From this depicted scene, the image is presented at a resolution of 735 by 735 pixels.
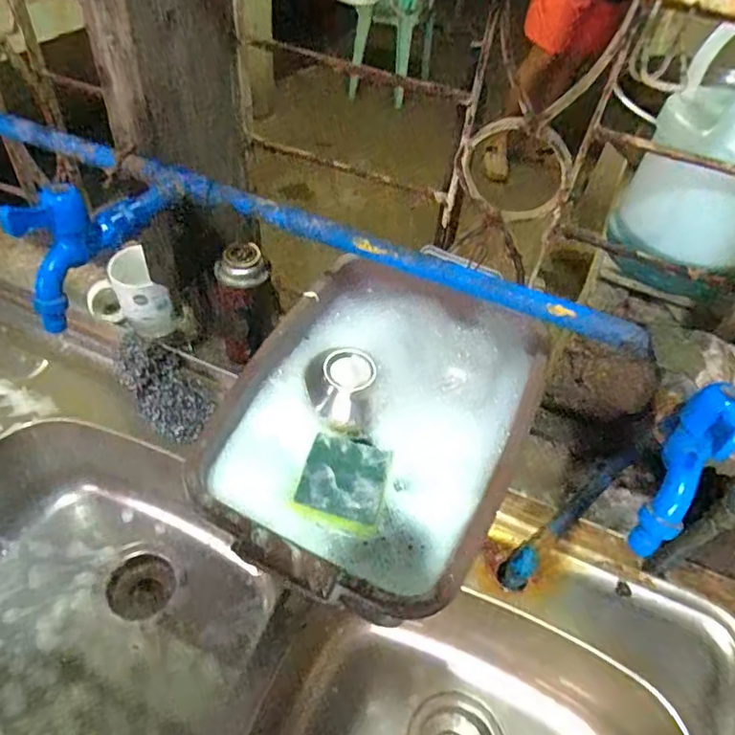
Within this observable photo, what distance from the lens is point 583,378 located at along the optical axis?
740 mm

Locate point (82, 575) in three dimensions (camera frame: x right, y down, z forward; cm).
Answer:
(-35.6, 26.1, 71.7)

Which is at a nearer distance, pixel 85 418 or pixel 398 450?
pixel 398 450

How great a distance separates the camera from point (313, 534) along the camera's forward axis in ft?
1.546

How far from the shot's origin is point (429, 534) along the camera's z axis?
48.1 centimetres

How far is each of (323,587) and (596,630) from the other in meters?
0.357

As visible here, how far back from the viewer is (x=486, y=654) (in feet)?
2.141

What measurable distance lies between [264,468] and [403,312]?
0.679 feet

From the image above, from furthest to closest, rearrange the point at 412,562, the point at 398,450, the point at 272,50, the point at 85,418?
1. the point at 85,418
2. the point at 272,50
3. the point at 398,450
4. the point at 412,562

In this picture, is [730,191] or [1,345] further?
[1,345]

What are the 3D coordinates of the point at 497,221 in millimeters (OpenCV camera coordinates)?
(143, -161, 633)

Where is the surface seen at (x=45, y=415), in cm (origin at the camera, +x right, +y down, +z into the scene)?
(-38.5, 5.8, 68.5)

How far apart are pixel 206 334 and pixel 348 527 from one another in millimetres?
434

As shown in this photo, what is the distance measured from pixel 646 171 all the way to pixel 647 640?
48.6cm

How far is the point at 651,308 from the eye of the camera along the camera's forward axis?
65.7cm

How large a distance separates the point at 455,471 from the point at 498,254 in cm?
27.8

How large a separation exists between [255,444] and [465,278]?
0.234 m

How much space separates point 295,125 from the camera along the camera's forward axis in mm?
646

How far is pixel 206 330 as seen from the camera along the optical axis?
2.621ft

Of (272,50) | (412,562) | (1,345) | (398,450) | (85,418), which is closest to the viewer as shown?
(412,562)

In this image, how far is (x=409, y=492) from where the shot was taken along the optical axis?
508 mm

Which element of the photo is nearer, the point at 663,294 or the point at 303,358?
the point at 303,358

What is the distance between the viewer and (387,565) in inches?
18.37
